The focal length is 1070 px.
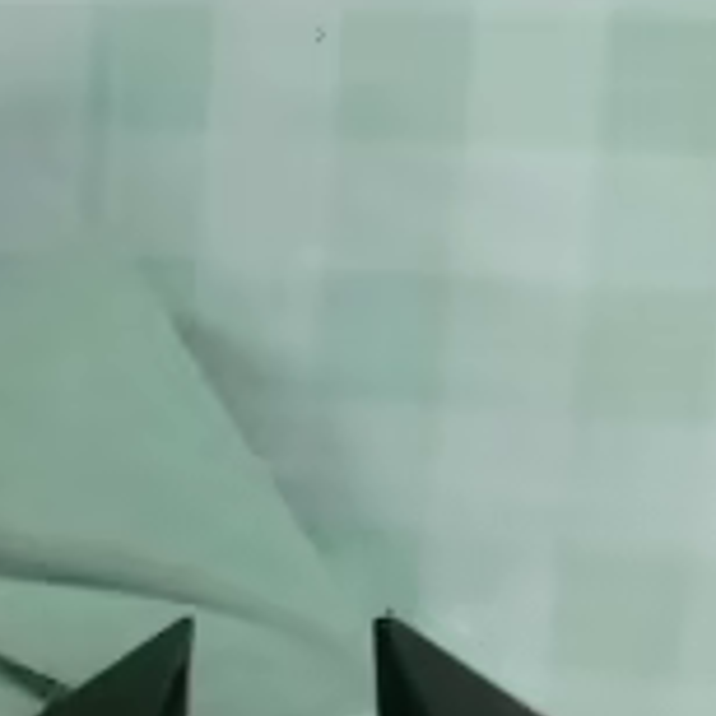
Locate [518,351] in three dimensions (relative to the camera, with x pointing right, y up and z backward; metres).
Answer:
(0.048, 0.002, -0.327)

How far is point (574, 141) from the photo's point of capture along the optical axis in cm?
32.7

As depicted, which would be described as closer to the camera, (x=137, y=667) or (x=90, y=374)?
(x=137, y=667)

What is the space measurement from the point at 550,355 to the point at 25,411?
159mm

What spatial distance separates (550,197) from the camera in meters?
0.327

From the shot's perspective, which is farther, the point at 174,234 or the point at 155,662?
the point at 174,234

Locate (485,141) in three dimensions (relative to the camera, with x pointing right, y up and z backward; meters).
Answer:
(0.038, 0.064, -0.329)

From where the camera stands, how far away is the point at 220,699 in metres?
0.326

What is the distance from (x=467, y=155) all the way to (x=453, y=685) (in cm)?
20.3

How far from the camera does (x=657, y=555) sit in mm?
323

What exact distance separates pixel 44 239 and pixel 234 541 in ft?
0.375

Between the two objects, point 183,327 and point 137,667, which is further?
point 183,327

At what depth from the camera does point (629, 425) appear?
0.324 meters

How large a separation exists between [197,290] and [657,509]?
15.5 centimetres

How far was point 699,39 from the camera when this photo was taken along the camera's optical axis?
32.6 cm

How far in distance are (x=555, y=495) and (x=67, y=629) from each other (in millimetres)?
155

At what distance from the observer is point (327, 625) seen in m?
0.322

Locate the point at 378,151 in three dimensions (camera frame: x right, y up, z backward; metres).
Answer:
(0.006, 0.063, -0.331)

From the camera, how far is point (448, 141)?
1.081ft

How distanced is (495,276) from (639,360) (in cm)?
4.9

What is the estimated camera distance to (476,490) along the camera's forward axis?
327mm
